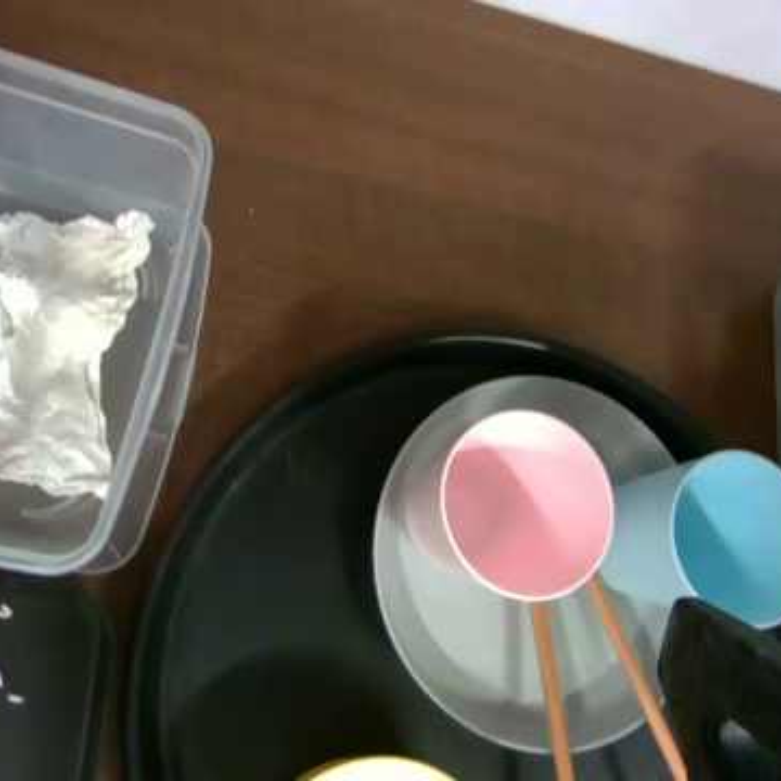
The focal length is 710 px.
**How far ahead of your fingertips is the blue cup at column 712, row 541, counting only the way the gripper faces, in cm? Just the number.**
20.2

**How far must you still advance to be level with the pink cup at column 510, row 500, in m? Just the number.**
0.182

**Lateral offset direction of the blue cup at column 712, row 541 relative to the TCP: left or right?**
right

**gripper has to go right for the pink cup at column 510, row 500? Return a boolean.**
True

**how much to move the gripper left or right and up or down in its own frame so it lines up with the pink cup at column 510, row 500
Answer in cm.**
7.9 right, 10.3 down

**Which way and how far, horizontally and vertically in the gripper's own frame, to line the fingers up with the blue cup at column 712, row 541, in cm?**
18.6 right, 14.1 down

